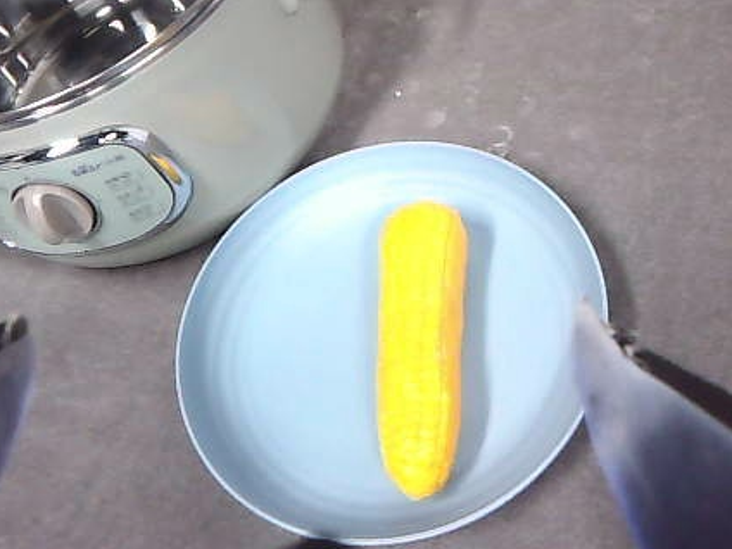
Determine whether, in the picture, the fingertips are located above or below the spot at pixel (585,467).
above

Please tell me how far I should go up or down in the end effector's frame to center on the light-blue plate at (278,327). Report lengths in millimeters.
down 136mm

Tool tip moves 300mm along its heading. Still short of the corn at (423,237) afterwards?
nope

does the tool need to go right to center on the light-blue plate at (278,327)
nope

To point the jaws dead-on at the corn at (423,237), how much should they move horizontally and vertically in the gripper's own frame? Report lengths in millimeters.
right 53mm, down 77mm

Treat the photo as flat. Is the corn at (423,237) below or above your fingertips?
above

